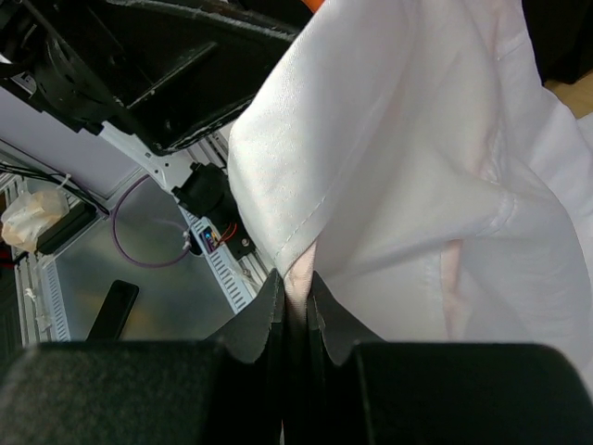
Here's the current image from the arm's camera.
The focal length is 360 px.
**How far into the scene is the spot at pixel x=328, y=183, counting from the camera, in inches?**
Its depth is about 4.7 inches.

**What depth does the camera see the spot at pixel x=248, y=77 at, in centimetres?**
The camera is 14.3 centimetres from the spot at pixel x=248, y=77.

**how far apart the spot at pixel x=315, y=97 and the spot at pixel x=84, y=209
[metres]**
The distance is about 0.885 metres.

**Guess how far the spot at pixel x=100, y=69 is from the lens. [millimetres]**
Roughly 139 millimetres from the viewpoint.

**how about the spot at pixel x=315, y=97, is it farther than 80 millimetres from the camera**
Yes

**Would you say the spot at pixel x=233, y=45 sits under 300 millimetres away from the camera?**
Yes

